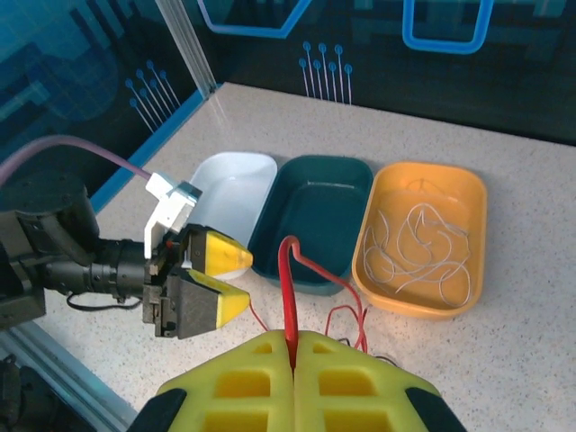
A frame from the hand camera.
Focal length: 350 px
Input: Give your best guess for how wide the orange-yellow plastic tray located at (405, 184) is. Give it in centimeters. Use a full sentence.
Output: Width-wise, the orange-yellow plastic tray located at (405, 184) comes in at 16.3 cm.
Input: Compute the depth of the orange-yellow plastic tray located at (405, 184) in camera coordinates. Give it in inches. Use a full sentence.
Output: The orange-yellow plastic tray located at (405, 184) sits 23.4 in from the camera.
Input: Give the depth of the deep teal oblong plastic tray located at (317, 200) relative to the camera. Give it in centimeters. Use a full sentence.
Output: From where the picture was taken, the deep teal oblong plastic tray located at (317, 200) is about 64.3 cm away.
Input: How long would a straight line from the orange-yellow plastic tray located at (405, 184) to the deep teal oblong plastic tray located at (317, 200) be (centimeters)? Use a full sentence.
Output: The distance of the orange-yellow plastic tray located at (405, 184) from the deep teal oblong plastic tray located at (317, 200) is about 15.5 cm.
